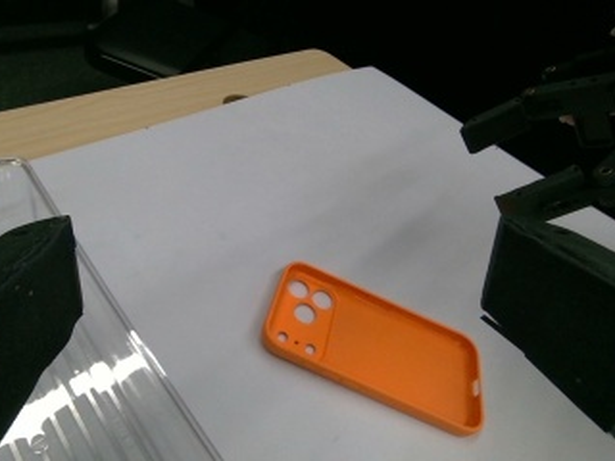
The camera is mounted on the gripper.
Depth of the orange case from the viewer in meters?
0.29

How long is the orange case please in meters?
0.16

